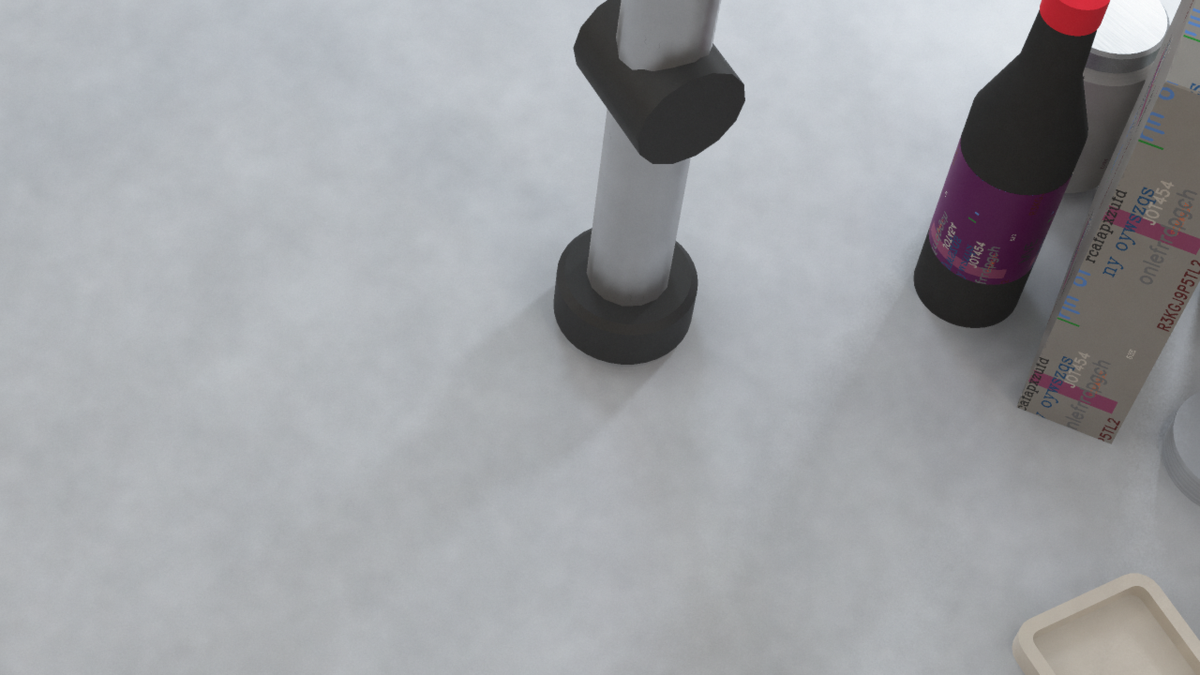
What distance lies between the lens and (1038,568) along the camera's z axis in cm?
100.8

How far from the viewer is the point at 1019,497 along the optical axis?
1.032 meters

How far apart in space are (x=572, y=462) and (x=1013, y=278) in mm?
259

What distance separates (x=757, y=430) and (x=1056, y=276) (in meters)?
0.210

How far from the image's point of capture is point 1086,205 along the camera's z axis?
3.786 feet

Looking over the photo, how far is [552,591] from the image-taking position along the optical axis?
3.208 ft

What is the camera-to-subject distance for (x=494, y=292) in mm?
1082

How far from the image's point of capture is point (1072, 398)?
3.415ft

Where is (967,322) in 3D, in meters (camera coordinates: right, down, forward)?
(0.203, -0.009, 1.090)

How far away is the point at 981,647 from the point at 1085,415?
0.148 m

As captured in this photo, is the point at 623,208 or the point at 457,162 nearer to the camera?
the point at 623,208

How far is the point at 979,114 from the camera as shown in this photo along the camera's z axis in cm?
99.2

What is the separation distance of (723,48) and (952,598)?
386 millimetres

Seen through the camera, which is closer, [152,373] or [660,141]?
[660,141]

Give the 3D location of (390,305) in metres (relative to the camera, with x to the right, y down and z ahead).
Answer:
(-0.113, -0.018, 1.071)

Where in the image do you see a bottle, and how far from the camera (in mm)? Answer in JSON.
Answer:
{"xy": [1010, 172], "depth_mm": 990}

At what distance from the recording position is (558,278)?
1.051 m

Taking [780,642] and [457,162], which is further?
[457,162]
